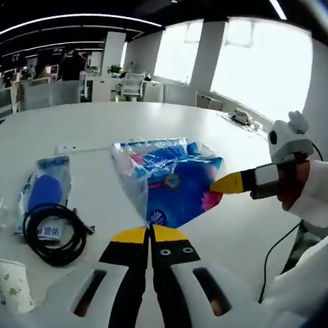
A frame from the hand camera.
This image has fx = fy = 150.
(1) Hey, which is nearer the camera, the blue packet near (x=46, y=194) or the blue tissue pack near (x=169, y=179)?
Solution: blue tissue pack
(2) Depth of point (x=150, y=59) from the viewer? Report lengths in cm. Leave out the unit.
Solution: 391.4
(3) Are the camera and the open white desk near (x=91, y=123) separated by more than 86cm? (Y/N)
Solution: N.
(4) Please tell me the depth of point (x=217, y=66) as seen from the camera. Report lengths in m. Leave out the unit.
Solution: 2.181
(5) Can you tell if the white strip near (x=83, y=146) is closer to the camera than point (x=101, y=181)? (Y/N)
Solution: N.
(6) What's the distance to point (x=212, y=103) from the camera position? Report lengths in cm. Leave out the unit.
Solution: 209.5
